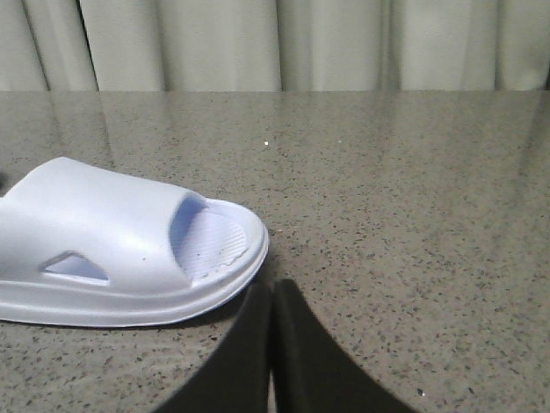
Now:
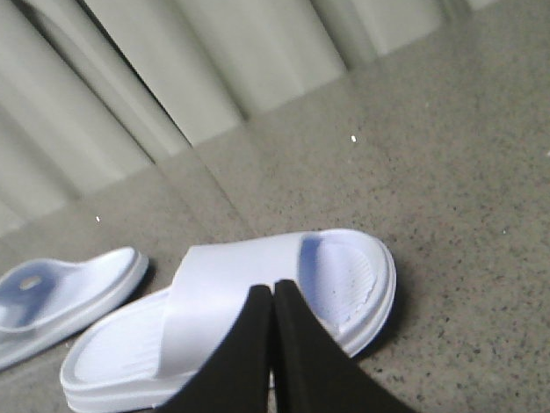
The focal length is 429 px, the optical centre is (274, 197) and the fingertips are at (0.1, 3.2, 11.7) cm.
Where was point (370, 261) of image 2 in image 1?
[246, 235]
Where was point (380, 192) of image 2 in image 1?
[274, 193]
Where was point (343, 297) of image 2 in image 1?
[206, 260]
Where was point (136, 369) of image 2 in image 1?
out of view
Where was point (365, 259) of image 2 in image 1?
[243, 233]
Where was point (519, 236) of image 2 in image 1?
[381, 264]
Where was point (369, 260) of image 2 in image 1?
[246, 234]
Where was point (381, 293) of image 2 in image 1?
[248, 261]
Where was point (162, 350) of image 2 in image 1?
out of view
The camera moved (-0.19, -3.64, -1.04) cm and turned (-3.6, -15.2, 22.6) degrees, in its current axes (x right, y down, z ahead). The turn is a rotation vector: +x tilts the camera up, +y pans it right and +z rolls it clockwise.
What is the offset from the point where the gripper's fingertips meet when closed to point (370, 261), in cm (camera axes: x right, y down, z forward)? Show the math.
In image 1: (246, 235)
Lens distortion: small
Without the rotation = (246, 235) rotated by (3.6, 15.2, -22.6) degrees = (370, 194)
Disparity in y = 194 − 261 = -67 px
Pixels from centre = 194 − 197 = -3 px
Depth = (focal length × move down − pixels from centre × move ahead) ÷ disparity = (429 × (-3.64) − (-3) × (-1.04)) ÷ (-67) = (-1561.56 − 3.12) ÷ (-67) = -1564.68 ÷ (-67) = 23.4 cm
Right of the camera = (x − centre x) × depth ÷ focal length = (370 − 274) × 23.4 ÷ 429 = 5.2 cm
Down from the camera = (y − centre y) × depth ÷ focal length = (261 − 197) × 23.4 ÷ 429 = 3.5 cm
From the fingertips = (right, down, depth) − fingertips = (5.2, 3.5, 23.4) − (0.1, 3.2, 11.7) = (5.1, 0.3, 11.7) cm
If I closed now, would that point be between the fingertips? no
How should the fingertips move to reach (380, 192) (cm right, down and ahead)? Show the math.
In image 1: (274, 193)
Lens distortion: small
Without the rotation = (274, 193) rotated by (3.6, 15.2, -22.6) degrees = (381, 143)
Disparity in y = 143 − 192 = -49 px
Pixels from centre = 143 − 197 = -54 px
Depth = (focal length × move down − pixels from centre × move ahead) ÷ disparity = (429 × (-3.64) − (-54) × (-1.04)) ÷ (-49) = (-1561.56 − 56.16) ÷ (-49) = -1617.72 ÷ (-49) = 33.0 cm
Right of the camera = (x − centre x) × depth ÷ focal length = (380 − 274) × 33.0 ÷ 429 = 8.2 cm
Down from the camera = (y − centre y) × depth ÷ focal length = (192 − 197) × 33.0 ÷ 429 = -0.4 cm
From the fingertips = (right, down, depth) − fingertips = (8.2, -0.4, 33.0) − (0.1, 3.2, 11.7) = (8.1, -3.6, 21.3) cm
If I closed now, would that point be between the fingertips? no
